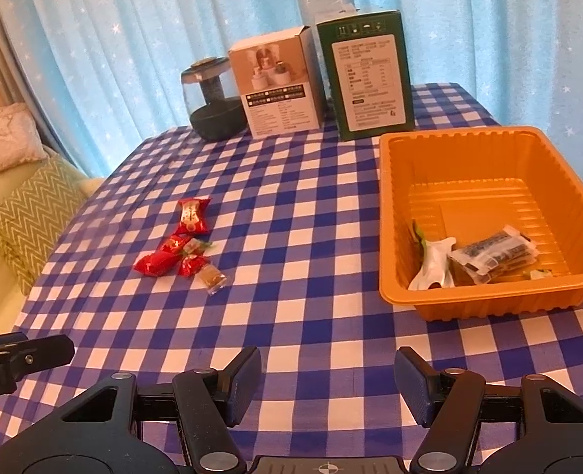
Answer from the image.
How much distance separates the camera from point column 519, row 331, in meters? It's roughly 0.264 m from the lens.
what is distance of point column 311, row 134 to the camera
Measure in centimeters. Point column 311, row 134 sits about 65.7 cm away.
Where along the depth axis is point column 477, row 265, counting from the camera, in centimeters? 29.4 cm from the camera.
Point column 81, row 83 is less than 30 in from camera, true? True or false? False.
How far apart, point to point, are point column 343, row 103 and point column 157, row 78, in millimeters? Estimated: 783 mm.
